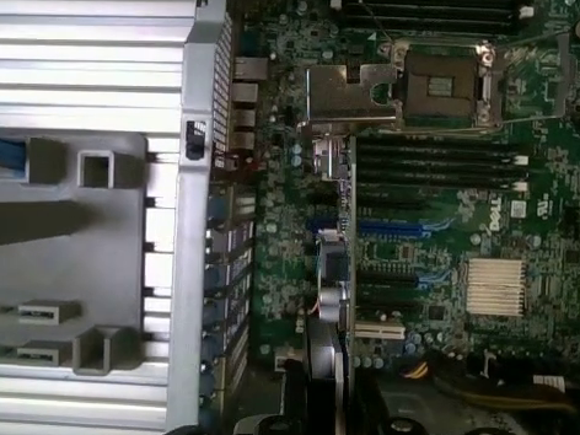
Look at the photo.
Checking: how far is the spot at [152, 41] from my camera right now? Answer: Approx. 416 mm.
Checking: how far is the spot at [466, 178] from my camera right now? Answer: Approx. 386 mm.
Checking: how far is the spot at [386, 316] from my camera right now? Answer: Approx. 394 mm.
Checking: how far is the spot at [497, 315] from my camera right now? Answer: Approx. 383 mm.
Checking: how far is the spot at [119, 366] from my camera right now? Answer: Approx. 405 mm.
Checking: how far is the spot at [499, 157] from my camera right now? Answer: Approx. 382 mm.
